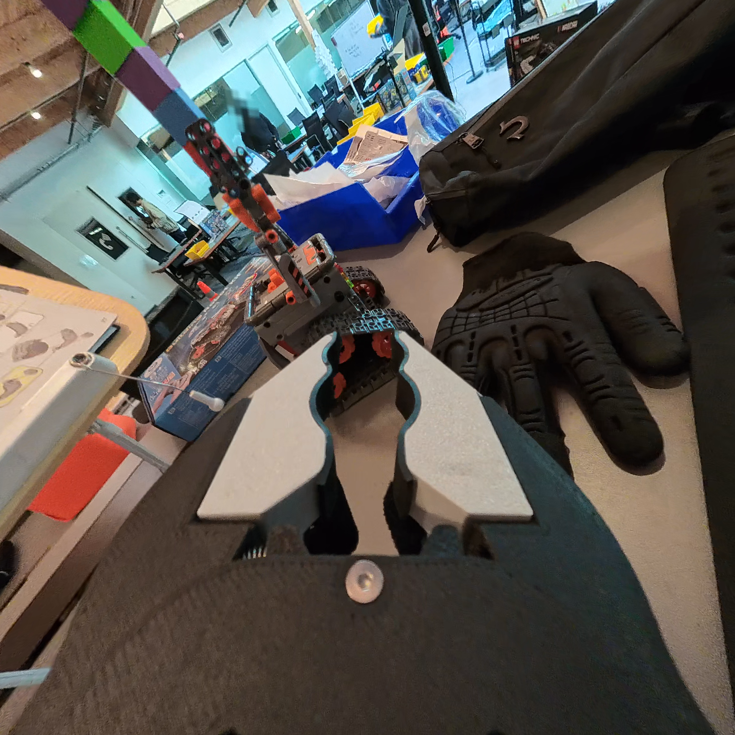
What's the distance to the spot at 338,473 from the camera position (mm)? It's 263 mm away.
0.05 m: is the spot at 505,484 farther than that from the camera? Yep
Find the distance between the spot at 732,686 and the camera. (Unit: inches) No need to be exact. Depth: 4 in.
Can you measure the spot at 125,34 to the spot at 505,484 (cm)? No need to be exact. roughly 34 cm
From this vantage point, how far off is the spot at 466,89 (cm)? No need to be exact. That's 397 cm.
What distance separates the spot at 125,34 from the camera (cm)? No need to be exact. Somewhere near 20 cm.
